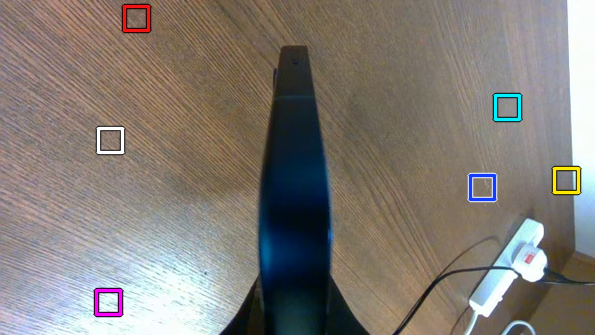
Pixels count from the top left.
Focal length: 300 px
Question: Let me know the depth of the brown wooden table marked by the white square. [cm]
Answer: Its depth is about 18.6 cm.

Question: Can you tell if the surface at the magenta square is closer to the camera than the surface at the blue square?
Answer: Yes

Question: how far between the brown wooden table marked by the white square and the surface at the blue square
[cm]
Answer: Around 48.3 cm.

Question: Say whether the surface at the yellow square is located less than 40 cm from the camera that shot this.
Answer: No

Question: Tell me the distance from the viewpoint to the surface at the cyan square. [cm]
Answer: 42.6 cm, roughly.

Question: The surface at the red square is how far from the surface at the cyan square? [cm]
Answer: ~46.6 cm

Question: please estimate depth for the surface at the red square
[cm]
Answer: Depth: 17.6 cm.

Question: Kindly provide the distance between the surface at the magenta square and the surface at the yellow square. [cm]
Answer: It comes to 83.8 cm.

